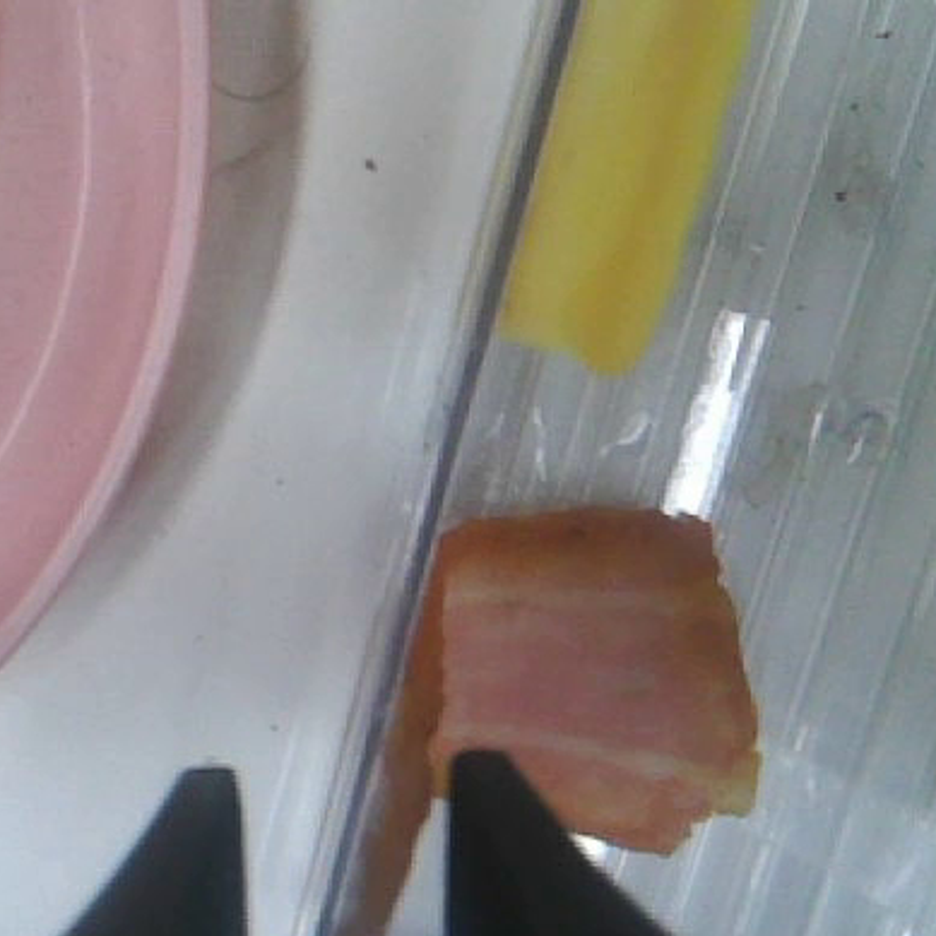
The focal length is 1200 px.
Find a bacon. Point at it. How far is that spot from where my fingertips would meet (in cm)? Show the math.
Where the fingertips would meet: pixel (329, 847), depth ≈ 12.0 cm
Bacon: pixel (576, 650), depth ≈ 16.9 cm
Ahead = object depth - fingertip depth = 16.9 - 12.0 = 4.9 cm
Right of the fingertips ≈ 3.5 cm
Down from the fingertips ≈ -1.5 cm
Straight-line distance = √(ahead² + right² + down²) = √(4.9² + 3.5² + (-1.5)²) = 6.2 cm
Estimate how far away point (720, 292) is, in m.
0.174
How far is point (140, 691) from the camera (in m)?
0.181
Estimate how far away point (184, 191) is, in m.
0.137
